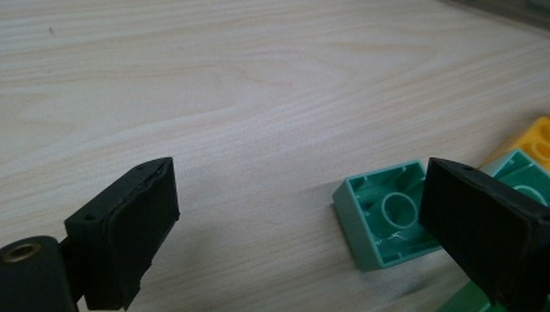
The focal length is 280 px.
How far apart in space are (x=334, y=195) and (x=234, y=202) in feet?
0.14

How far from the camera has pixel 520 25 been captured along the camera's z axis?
0.603ft

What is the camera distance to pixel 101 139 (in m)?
0.13

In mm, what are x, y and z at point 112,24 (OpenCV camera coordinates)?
(-92, -74, 157)

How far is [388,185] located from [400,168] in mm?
14

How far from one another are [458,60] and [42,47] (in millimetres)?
231

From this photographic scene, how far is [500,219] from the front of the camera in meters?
0.06

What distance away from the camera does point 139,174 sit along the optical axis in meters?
0.08

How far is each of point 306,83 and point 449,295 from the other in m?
0.11

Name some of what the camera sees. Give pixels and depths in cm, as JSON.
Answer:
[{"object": "yellow brick", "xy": [535, 138], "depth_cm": 11.9}, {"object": "upside-down teal brick", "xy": [382, 216], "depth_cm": 10.2}]

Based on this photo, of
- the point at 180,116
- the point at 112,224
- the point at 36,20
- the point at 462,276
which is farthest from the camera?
the point at 36,20

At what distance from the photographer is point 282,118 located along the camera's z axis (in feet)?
0.45

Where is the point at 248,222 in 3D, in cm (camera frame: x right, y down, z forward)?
(-1.1, 2.7, 11.4)

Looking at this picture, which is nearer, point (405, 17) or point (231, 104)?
point (231, 104)

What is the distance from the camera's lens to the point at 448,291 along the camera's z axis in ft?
0.35

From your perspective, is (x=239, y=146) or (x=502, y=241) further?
(x=239, y=146)

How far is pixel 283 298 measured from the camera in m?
0.10

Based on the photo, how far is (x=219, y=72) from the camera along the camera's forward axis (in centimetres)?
14.8
